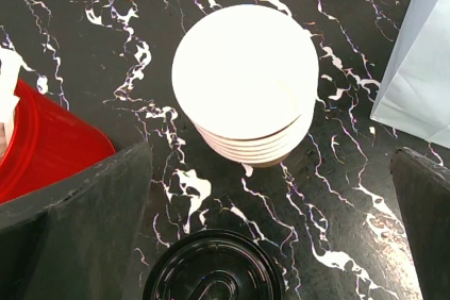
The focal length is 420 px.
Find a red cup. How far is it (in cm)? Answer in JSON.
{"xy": [51, 146], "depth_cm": 27.9}
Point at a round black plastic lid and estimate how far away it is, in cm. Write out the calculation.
Location: (212, 297)
Endpoints: (144, 293), (282, 293)
Span in pixels = 282 − 144 = 138 px
True span ≈ 9.3 cm
Distance from the camera = focal length × true span / span in pixels = 420 × 9.3 / 138 = 28.3 cm
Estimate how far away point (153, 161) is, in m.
0.391
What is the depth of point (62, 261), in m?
0.087
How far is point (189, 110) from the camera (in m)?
0.241
